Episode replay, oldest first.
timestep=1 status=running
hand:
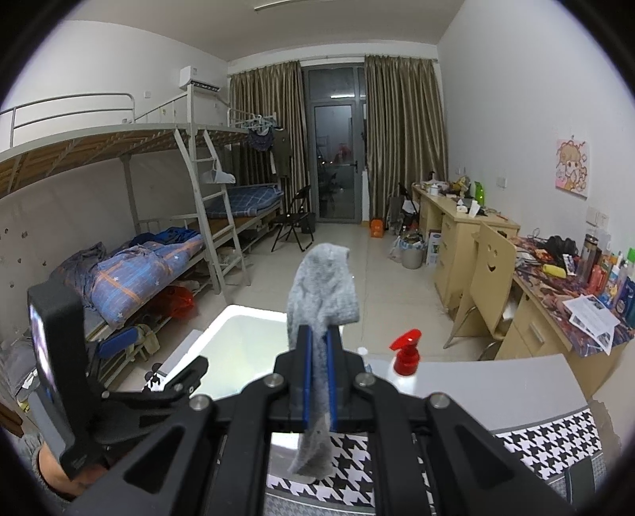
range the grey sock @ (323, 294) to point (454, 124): 3.50 m
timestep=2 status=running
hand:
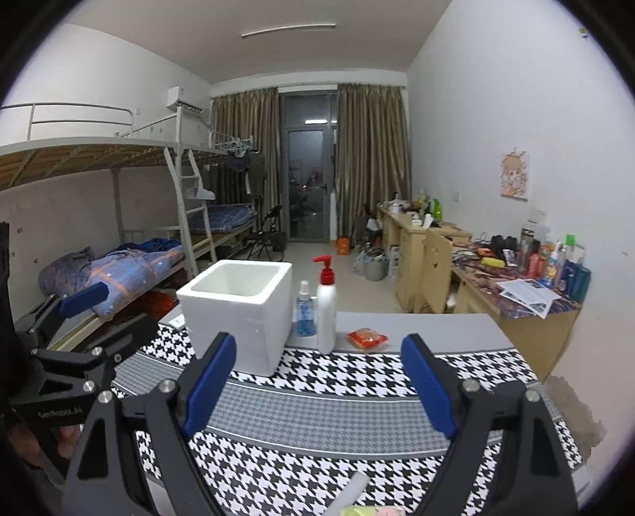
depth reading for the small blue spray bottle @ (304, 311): 0.52 m
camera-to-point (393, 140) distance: 3.32 m
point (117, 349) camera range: 0.09 m
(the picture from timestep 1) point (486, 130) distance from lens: 1.63 m
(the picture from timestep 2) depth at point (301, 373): 0.42 m
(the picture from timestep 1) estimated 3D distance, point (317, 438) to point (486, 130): 2.64 m
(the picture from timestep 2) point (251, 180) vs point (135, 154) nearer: point (135, 154)
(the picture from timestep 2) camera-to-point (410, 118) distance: 3.13 m
